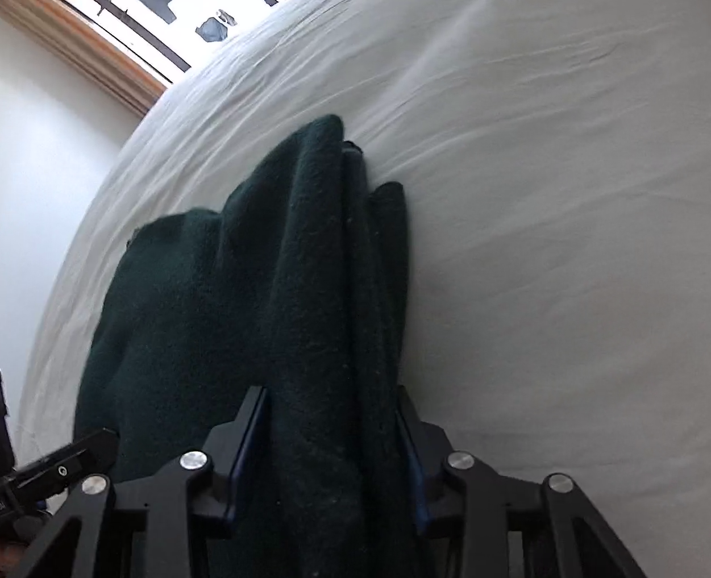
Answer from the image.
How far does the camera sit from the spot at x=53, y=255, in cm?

121.5

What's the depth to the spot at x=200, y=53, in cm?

207.8

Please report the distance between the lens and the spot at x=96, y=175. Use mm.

1574

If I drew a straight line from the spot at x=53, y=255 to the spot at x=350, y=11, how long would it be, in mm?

1669

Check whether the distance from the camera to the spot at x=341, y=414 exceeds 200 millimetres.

no

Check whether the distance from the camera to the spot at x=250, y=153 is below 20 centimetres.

no

